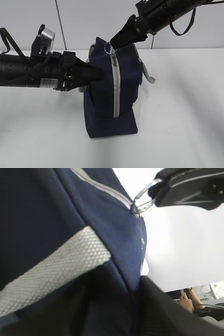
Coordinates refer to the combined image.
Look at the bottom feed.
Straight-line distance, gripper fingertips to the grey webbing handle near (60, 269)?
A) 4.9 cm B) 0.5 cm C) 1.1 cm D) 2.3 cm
A
